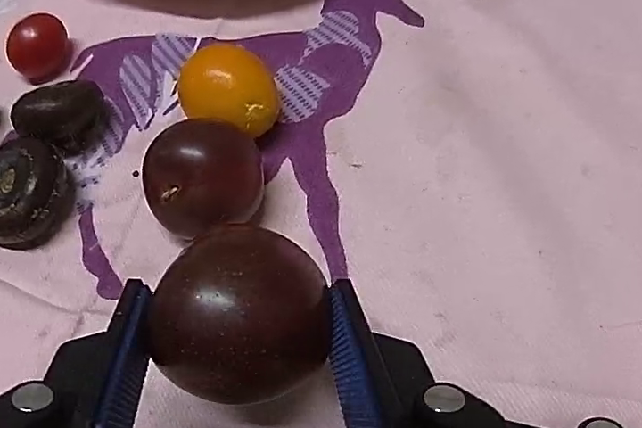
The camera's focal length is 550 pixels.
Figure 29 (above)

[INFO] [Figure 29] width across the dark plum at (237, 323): 3.8 cm
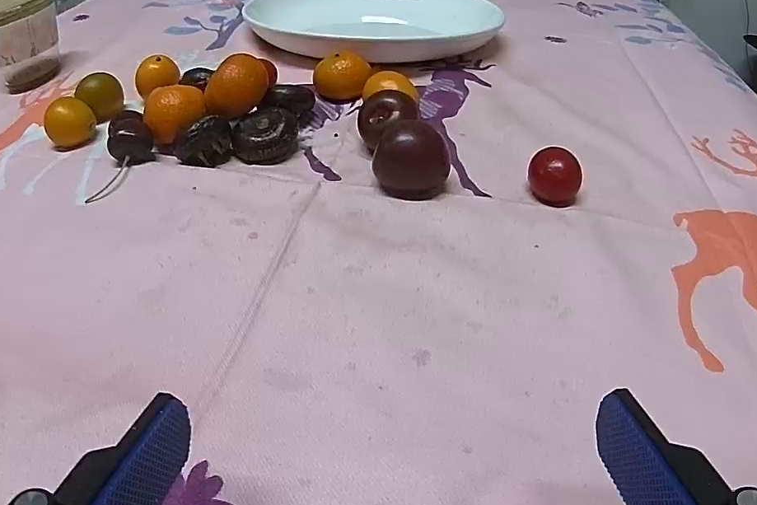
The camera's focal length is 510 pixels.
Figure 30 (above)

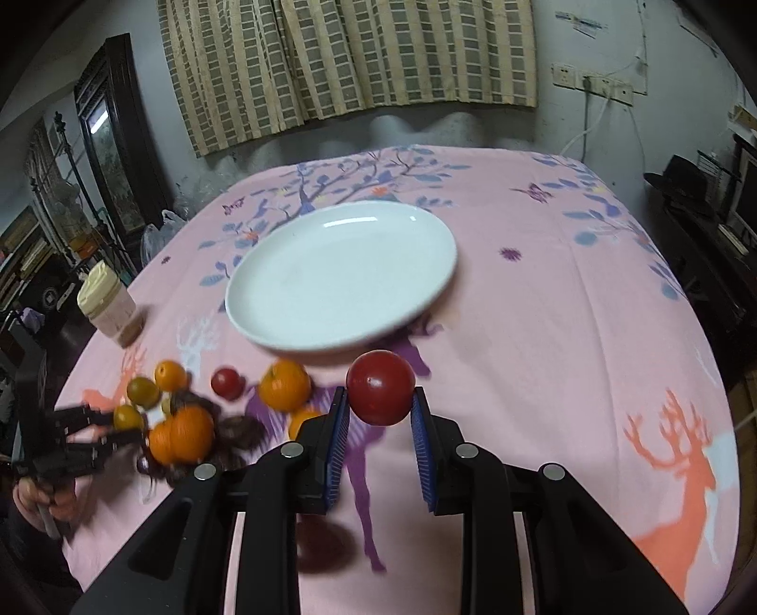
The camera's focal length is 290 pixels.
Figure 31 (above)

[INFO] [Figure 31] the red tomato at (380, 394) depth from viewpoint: 11.3 cm
